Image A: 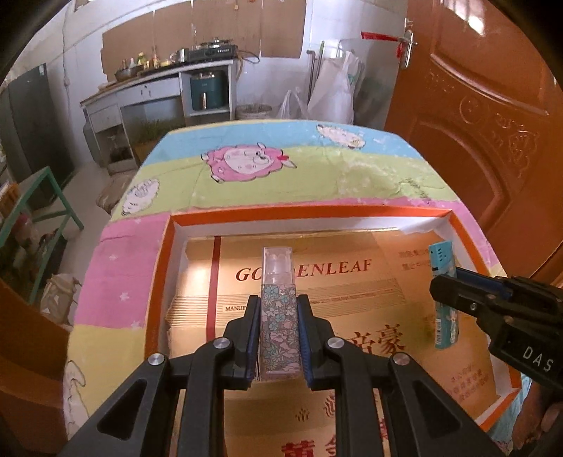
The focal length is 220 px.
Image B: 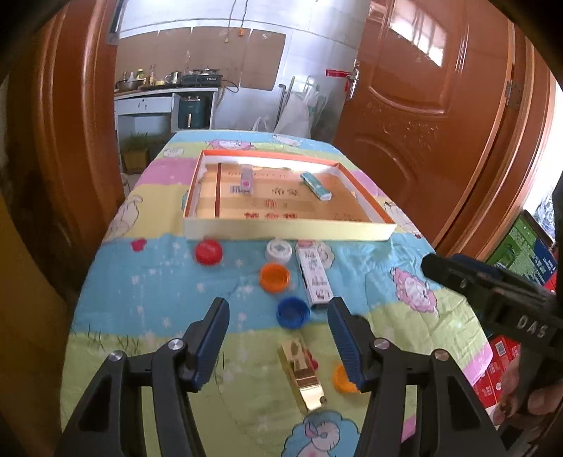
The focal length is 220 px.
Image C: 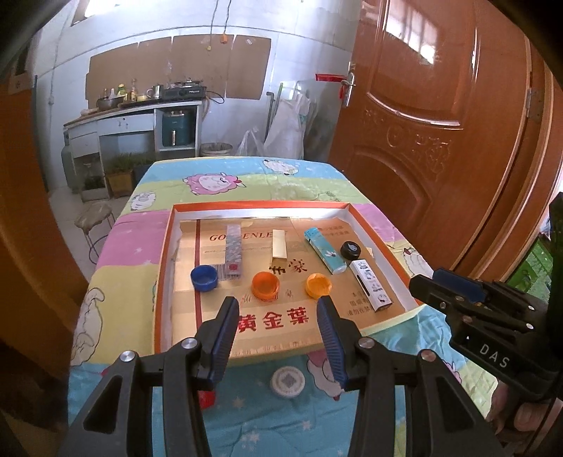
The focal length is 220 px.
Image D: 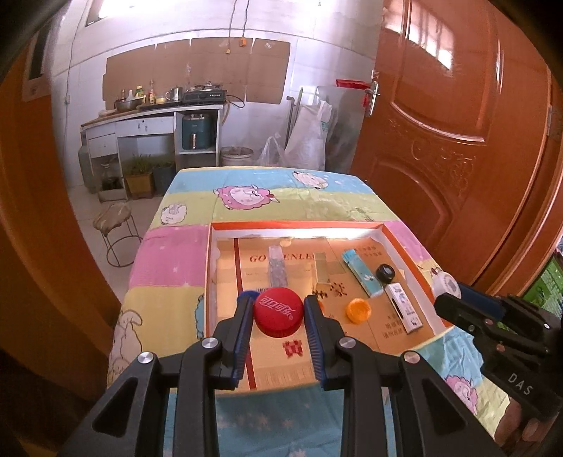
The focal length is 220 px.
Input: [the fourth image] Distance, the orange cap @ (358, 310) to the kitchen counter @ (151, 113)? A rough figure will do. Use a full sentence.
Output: The orange cap @ (358, 310) and the kitchen counter @ (151, 113) are 64 inches apart.
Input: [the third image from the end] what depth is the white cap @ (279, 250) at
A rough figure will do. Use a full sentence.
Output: The white cap @ (279, 250) is at a depth of 10 inches.
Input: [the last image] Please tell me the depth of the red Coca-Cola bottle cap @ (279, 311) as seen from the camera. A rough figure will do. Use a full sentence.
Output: The red Coca-Cola bottle cap @ (279, 311) appears at a camera distance of 5 inches.
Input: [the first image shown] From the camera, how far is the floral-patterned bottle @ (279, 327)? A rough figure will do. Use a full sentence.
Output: From where the picture was taken, the floral-patterned bottle @ (279, 327) is about 4 inches away.
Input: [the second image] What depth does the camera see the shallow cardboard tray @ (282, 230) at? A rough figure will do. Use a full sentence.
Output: The depth at the shallow cardboard tray @ (282, 230) is 10 inches.
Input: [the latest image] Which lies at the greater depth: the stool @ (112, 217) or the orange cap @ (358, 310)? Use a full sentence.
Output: Measured from the camera, the farther of the stool @ (112, 217) and the orange cap @ (358, 310) is the stool.
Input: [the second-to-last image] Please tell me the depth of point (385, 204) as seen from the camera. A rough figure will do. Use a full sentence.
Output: The camera is separated from point (385, 204) by 29 inches.
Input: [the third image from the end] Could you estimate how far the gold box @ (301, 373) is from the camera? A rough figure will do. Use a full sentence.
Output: The distance from the camera to the gold box @ (301, 373) is 6 inches.
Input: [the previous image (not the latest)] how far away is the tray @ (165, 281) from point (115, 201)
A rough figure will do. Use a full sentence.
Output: The Euclidean distance from point (115, 201) to the tray @ (165, 281) measures 69 inches.
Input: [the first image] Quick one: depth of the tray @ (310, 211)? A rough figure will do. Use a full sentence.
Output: The range from the camera to the tray @ (310, 211) is 7 inches.
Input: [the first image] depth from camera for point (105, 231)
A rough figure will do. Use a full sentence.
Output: Along the camera's viewing axis, point (105, 231) is 8 inches out.
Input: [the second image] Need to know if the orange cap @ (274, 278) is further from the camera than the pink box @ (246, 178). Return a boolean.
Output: False
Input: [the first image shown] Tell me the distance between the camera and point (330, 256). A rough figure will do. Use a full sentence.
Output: Point (330, 256) is at a depth of 7 inches.
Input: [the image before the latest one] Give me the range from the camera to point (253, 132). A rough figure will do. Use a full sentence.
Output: Point (253, 132) lies at roughly 49 inches from the camera.
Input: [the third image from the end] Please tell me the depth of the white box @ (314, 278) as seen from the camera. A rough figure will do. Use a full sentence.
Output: The white box @ (314, 278) is at a depth of 9 inches.
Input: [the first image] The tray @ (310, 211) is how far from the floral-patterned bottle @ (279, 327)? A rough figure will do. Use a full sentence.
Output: The vector from the floral-patterned bottle @ (279, 327) to the tray @ (310, 211) has a length of 4 inches.
